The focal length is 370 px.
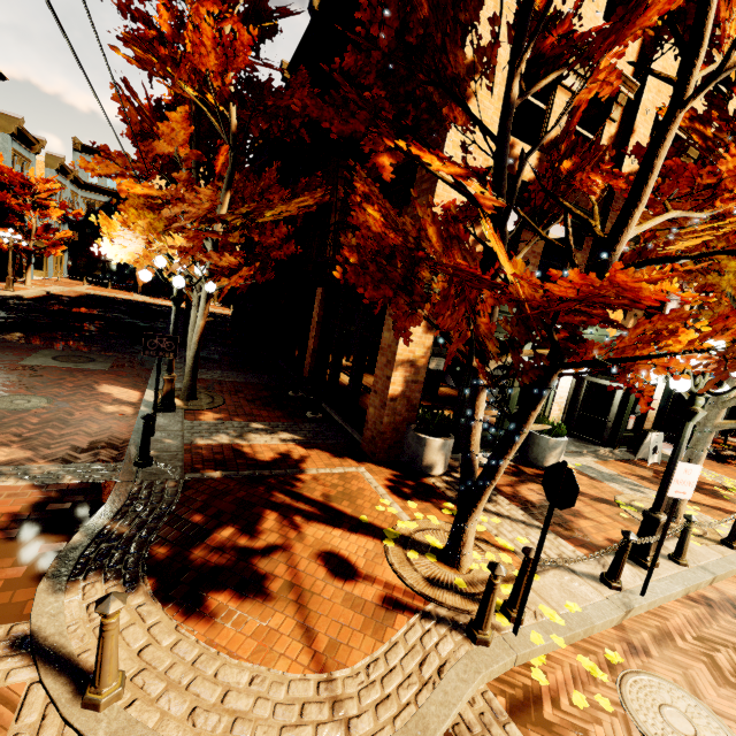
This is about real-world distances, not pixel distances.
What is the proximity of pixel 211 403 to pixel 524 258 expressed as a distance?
8554 millimetres

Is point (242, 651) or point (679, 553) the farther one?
point (679, 553)

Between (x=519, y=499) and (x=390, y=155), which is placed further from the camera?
(x=519, y=499)

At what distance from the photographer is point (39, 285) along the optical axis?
28406 millimetres

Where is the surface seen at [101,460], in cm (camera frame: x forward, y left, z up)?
(621, 449, -156)

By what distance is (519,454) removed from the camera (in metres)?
9.78

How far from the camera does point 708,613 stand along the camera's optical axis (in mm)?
5266

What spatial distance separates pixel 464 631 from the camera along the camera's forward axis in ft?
13.0

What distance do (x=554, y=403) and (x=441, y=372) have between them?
4.92 meters

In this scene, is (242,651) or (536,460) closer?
(242,651)

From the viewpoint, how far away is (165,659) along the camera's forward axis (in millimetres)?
3217

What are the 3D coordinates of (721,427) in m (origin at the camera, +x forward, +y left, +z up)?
(7.24, -6.96, -1.16)

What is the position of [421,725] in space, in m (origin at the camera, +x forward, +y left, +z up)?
(3.05, -0.44, -2.96)

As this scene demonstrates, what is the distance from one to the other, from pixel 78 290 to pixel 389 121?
3651 centimetres

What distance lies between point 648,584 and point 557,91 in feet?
30.9

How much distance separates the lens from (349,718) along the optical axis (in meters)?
3.04

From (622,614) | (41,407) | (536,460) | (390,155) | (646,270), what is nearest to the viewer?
(646,270)

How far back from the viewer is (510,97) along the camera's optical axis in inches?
172

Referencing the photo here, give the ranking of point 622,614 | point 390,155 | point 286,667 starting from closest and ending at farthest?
point 286,667 → point 390,155 → point 622,614

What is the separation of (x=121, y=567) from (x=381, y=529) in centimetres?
328

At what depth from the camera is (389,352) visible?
7805mm

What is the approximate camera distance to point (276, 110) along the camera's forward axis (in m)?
7.07

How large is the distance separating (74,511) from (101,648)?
9.41 ft
